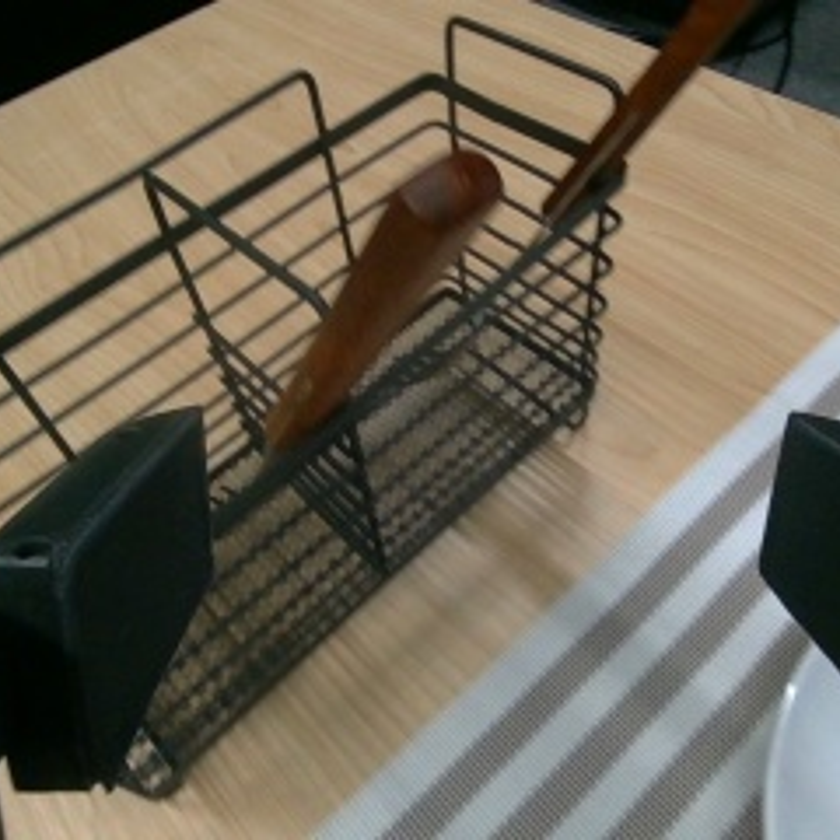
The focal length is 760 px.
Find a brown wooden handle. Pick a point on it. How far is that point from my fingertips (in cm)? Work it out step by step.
Where the fingertips would meet: at (472, 463), depth ≈ 11.2 cm
Brown wooden handle: at (435, 208), depth ≈ 10.0 cm
Ahead = object depth − fingertip depth = 10.0 − 11.2 = -1.2 cm
Right of the fingertips ≈ -0.6 cm
Down from the fingertips ≈ -3.4 cm
Distance = √(ahead² + right² + down²) = √((-1.2)² + (-0.6)² + (-3.4)²) = 3.7 cm
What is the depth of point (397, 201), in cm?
10.2
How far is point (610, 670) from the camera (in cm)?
25.3
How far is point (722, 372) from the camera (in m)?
0.322
